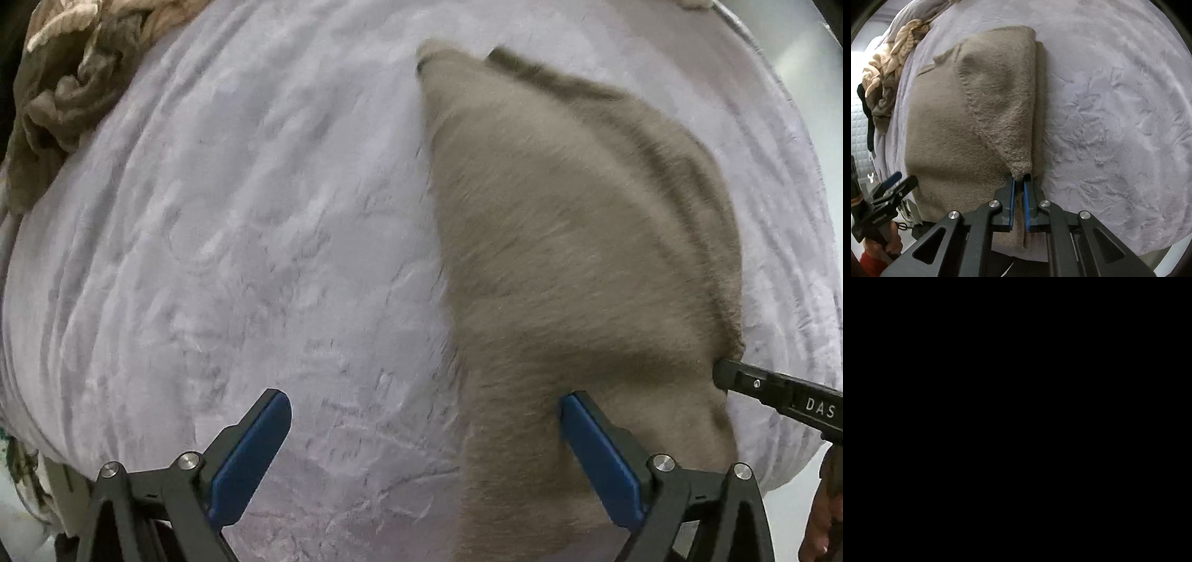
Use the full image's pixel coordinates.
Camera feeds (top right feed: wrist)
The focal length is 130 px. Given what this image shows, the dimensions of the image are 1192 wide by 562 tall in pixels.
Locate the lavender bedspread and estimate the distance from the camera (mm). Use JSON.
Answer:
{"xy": [1117, 106], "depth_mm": 88}

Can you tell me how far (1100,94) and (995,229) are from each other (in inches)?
5.25

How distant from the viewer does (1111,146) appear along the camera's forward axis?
9.1 centimetres

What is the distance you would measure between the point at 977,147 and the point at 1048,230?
3.51 inches

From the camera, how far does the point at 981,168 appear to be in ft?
0.38

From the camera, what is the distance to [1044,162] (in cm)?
11.8

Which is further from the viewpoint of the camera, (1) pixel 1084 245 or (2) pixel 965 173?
(2) pixel 965 173

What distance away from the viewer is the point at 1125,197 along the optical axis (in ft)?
0.27

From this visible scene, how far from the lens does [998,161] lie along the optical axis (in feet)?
0.36

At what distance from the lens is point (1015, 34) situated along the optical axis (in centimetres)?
10.2

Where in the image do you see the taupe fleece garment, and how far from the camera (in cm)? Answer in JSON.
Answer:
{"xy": [961, 118], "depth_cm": 11.6}

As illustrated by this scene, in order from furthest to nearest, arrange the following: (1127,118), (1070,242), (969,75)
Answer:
1. (969,75)
2. (1127,118)
3. (1070,242)

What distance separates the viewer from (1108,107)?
92 millimetres

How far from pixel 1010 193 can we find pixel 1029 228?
0.03m

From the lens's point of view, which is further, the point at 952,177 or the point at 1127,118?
the point at 952,177

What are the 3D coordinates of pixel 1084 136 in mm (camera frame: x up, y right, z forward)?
(8, 56, 102)

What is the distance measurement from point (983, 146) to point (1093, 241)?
0.11 meters

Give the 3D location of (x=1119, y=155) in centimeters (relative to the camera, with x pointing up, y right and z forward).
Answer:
(-0.9, 8.6, 8.8)

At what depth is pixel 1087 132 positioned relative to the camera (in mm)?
101
